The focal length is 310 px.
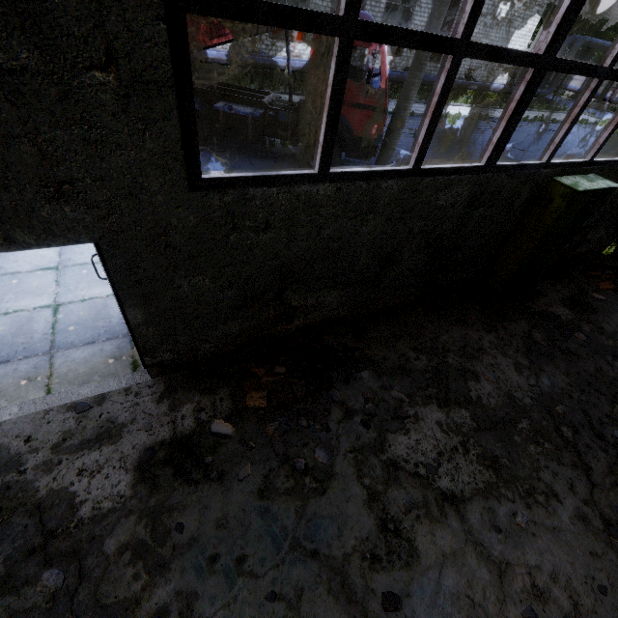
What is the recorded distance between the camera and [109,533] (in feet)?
9.95

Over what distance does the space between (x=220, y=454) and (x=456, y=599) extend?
2832mm

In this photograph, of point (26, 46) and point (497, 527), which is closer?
point (26, 46)

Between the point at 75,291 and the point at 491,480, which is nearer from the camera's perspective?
the point at 491,480

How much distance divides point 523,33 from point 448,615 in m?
43.6

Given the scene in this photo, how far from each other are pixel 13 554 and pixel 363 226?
4898 mm

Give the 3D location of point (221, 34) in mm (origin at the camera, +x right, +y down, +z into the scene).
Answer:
(-2216, -6967, 7836)

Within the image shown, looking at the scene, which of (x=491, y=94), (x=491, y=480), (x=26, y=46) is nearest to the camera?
(x=26, y=46)

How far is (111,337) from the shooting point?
15.5ft

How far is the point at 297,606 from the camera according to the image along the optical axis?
2861mm

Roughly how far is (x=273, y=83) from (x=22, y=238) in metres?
21.0

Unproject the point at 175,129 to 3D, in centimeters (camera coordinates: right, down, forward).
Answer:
(-103, -138, 238)

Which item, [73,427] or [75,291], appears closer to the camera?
[73,427]

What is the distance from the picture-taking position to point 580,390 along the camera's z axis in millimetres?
5211

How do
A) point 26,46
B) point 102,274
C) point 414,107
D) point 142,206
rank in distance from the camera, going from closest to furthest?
point 26,46 < point 142,206 < point 102,274 < point 414,107

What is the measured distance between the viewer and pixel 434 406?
459cm

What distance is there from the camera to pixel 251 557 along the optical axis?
3061 mm

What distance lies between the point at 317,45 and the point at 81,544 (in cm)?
1034

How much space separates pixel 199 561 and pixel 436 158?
50.5 ft

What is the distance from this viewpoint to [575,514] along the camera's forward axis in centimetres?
379

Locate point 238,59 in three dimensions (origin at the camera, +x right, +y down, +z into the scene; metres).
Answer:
(-4.01, -14.30, 17.70)

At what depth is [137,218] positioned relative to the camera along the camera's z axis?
8.87ft

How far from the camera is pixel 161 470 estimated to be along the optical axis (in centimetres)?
348
